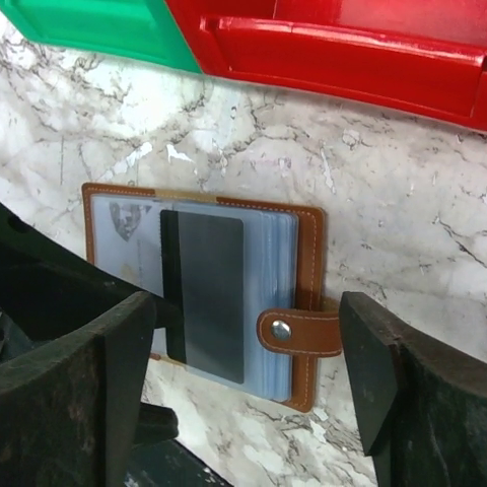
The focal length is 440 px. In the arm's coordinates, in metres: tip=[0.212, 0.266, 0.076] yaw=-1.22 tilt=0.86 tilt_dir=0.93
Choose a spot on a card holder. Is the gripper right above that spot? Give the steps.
Card holder: at (298, 332)
Going straight down, the gripper lands at: (322, 266)
Offset right in the picture ~ -0.002 m
Offset up in the picture ~ -0.027 m
Picture right, in the arm's axes = (cos(yaw), sin(yaw)) = (cos(-1.22), sin(-1.22)) = (0.344, -0.939)
Picture up, in the arm's axes = (-sin(yaw), cos(yaw)) = (0.939, 0.344)
Move = offset right * picture right + offset up * picture up = -0.002 * (0.344, -0.939) + (-0.027) * (0.939, 0.344) = (-0.026, -0.007) m
Target = tip + move = (0.212, 0.266) + (-0.026, -0.007) = (0.186, 0.259) m
Distance to move = sqrt((-0.026)**2 + (-0.007)**2) = 0.027 m
Lined up (within 0.02 m)? 0.027 >= 0.02, so no
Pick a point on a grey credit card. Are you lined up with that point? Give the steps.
Grey credit card: at (200, 237)
Going straight down, the gripper lands at: (322, 266)
Offset right in the picture ~ -0.060 m
Offset up in the picture ~ 0.009 m
Picture right, in the arm's axes = (cos(yaw), sin(yaw)) = (cos(-1.22), sin(-1.22)) = (0.344, -0.939)
Picture up, in the arm's axes = (-sin(yaw), cos(yaw)) = (0.939, 0.344)
Move = offset right * picture right + offset up * picture up = -0.060 * (0.344, -0.939) + 0.009 * (0.939, 0.344) = (-0.012, 0.059) m
Target = tip + move = (0.212, 0.266) + (-0.012, 0.059) = (0.200, 0.325) m
Distance to move = sqrt((-0.012)**2 + 0.059**2) = 0.060 m
Lined up (within 0.02 m)? 0.060 >= 0.02, so no
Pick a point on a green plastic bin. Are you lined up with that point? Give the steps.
Green plastic bin: at (123, 27)
Going straight down, the gripper lands at: (322, 266)
Offset right in the picture ~ -0.075 m
Offset up in the picture ~ 0.102 m
Picture right, in the arm's axes = (cos(yaw), sin(yaw)) = (cos(-1.22), sin(-1.22)) = (0.344, -0.939)
Picture up, in the arm's axes = (-sin(yaw), cos(yaw)) = (0.939, 0.344)
Move = offset right * picture right + offset up * picture up = -0.075 * (0.344, -0.939) + 0.102 * (0.939, 0.344) = (0.070, 0.106) m
Target = tip + move = (0.212, 0.266) + (0.070, 0.106) = (0.282, 0.372) m
Distance to move = sqrt(0.070**2 + 0.106**2) = 0.127 m
Lined up (within 0.02 m)? 0.127 >= 0.02, so no
